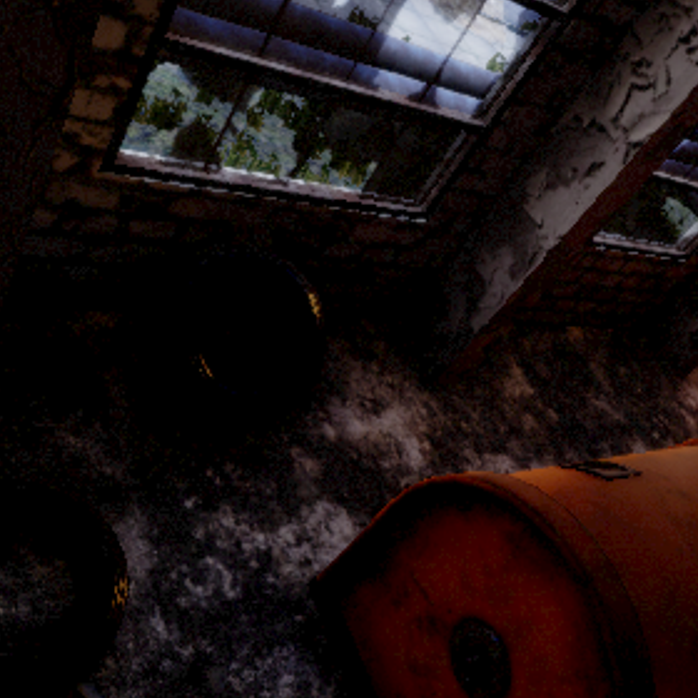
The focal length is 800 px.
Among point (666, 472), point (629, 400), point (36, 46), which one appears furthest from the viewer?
point (629, 400)

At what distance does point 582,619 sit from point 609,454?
5.00 m

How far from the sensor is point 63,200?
5.49 metres

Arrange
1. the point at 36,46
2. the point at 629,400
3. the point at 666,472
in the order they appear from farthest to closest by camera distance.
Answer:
the point at 629,400 > the point at 666,472 > the point at 36,46

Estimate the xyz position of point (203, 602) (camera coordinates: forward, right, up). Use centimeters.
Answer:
(550, -94, -170)

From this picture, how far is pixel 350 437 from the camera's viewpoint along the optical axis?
6.94m

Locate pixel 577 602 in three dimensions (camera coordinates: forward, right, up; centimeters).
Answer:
(400, 119, -131)

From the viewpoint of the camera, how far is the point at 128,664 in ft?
16.3

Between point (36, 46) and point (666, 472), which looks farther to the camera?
point (666, 472)

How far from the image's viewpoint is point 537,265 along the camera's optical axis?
686 cm

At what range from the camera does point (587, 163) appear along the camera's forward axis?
643 centimetres

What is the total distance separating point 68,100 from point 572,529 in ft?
10.7

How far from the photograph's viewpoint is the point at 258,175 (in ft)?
20.7

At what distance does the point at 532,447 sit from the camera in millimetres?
8079

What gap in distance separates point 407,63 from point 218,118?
2922 mm

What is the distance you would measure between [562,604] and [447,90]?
8.32 m

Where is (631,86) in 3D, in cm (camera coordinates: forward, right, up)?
(609, 225, 208)

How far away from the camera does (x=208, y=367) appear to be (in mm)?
5960

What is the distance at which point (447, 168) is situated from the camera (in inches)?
268

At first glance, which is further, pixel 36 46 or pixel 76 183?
pixel 76 183

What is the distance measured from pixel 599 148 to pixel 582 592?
382cm

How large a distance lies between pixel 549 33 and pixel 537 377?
4150 mm
